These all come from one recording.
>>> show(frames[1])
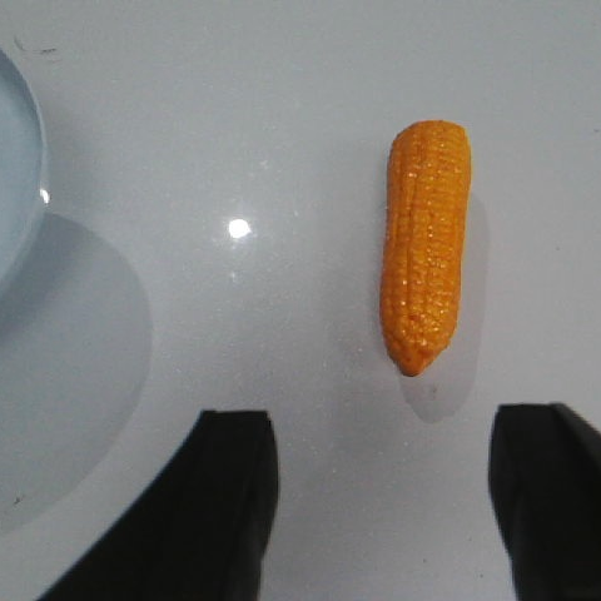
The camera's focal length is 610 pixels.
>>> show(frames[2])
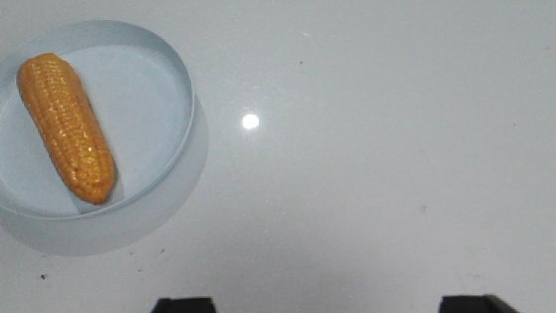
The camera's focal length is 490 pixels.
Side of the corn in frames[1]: right.
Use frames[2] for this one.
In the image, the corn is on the left.
